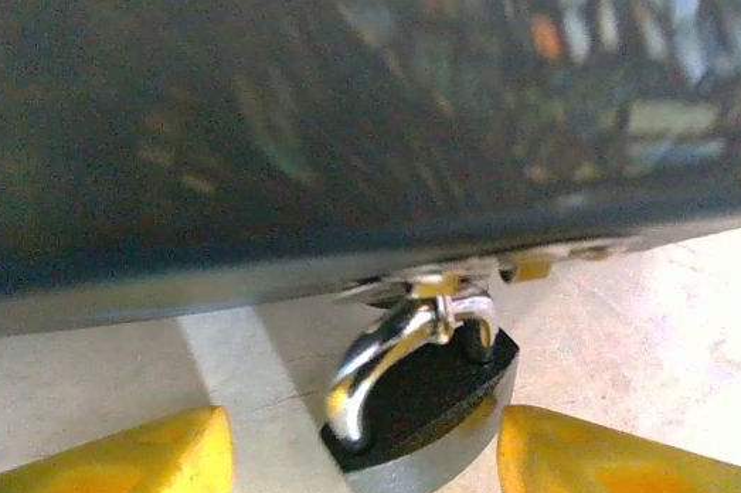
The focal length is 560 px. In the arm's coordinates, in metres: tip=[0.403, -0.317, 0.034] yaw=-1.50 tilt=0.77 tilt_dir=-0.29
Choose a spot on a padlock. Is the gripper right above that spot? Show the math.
Padlock: at (418, 417)
Where the gripper would land: (365, 437)
Error right in the image ~ 0.001 m
Error up in the image ~ 0.004 m
Image right, in the arm's axes = (cos(yaw), sin(yaw)) = (cos(-1.50), sin(-1.50)) = (0.071, -0.997)
Image up, in the arm's axes = (-sin(yaw), cos(yaw)) = (0.997, 0.071)
Move = error right * image right + error up * image up = 0.001 * (0.071, -0.997) + 0.004 * (0.997, 0.071) = (0.004, -0.001) m
Target = tip + move = (0.403, -0.317) + (0.004, -0.001) = (0.407, -0.318) m
Distance to move = sqrt(0.004**2 + (-0.001)**2) = 0.004 m
Lined up (within 0.02 m)? 0.004 < 0.02, so yes
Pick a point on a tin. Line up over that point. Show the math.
Tin: at (340, 55)
Where the gripper would land: (365, 437)
Error right in the image ~ -0.024 m
Error up in the image ~ 0.029 m
Image right, in the arm's axes = (cos(yaw), sin(yaw)) = (cos(-1.50), sin(-1.50)) = (0.071, -0.997)
Image up, in the arm's axes = (-sin(yaw), cos(yaw)) = (0.997, 0.071)
Move = error right * image right + error up * image up = -0.024 * (0.071, -0.997) + 0.029 * (0.997, 0.071) = (0.027, 0.026) m
Target = tip + move = (0.403, -0.317) + (0.027, 0.026) = (0.430, -0.291) m
Distance to move = sqrt(0.027**2 + 0.026**2) = 0.037 m
Lined up before the move (within 0.02 m)? 0.037 >= 0.02, so no
